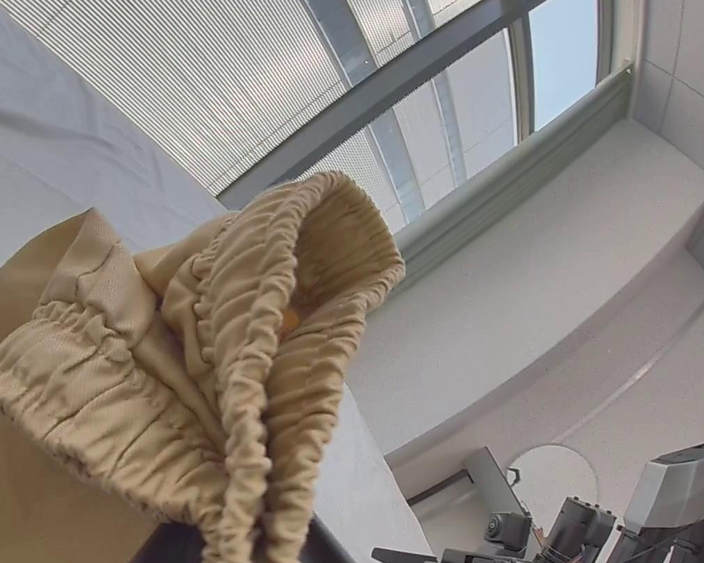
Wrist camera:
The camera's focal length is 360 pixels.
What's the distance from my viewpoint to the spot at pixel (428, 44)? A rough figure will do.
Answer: 1.4 m
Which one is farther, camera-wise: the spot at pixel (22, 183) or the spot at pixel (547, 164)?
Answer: the spot at pixel (547, 164)
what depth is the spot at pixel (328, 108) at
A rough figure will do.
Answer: 1.4 m
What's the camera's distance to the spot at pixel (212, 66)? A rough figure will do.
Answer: 1.0 m
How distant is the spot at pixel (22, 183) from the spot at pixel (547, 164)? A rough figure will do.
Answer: 2.5 m
